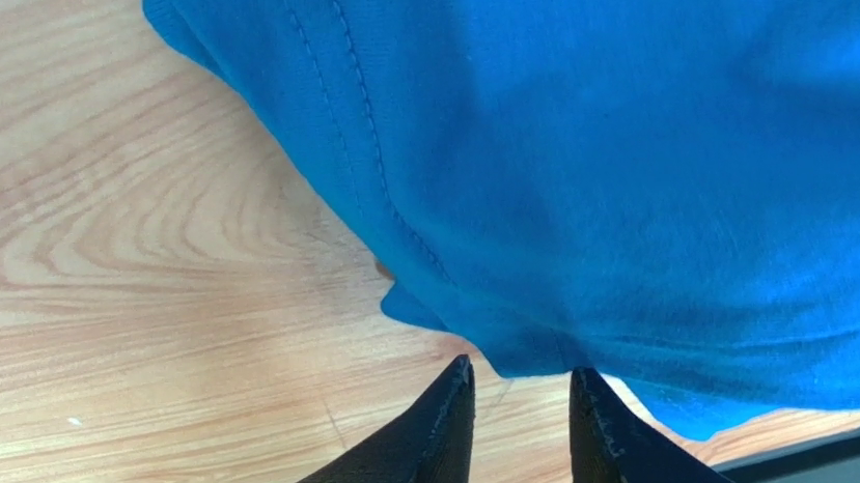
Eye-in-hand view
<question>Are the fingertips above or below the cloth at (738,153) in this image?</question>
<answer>Below</answer>
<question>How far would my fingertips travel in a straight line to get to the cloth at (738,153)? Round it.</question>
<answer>Approx. 0.07m</answer>
